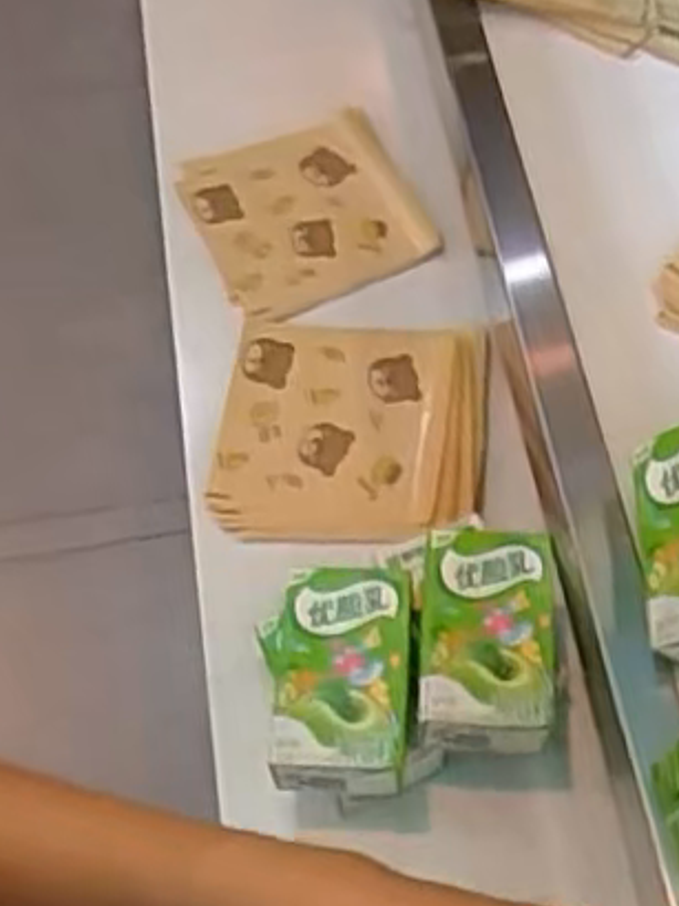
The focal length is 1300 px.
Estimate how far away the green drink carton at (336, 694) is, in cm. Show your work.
Edges: (342, 567), (342, 792)
True span ~ 11.4 cm
Span in the image = 792 - 567 = 225 px
Depth = focal length * true span / span in the image = 1300 * 11.4 / 225 = 65.9 cm
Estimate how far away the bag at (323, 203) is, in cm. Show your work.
Edges: (209, 259), (405, 178)
True span ~ 14.8 cm
Span in the image = sqrt((405 - 209)**2 + (259 - 178)**2) = 212 px
Depth = focal length * true span / span in the image = 1300 * 14.8 / 212 = 90.8 cm
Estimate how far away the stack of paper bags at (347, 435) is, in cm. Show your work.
Edges: (213, 440), (486, 440)
True span ~ 17.0 cm
Span in the image = 486 - 213 = 273 px
Depth = focal length * true span / span in the image = 1300 * 17.0 / 273 = 81.0 cm
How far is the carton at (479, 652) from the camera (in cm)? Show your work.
Edges: (490, 529), (487, 752)
True span ~ 11.4 cm
Span in the image = sqrt((490 - 487)**2 + (752 - 529)**2) = 223 px
Depth = focal length * true span / span in the image = 1300 * 11.4 / 223 = 66.5 cm
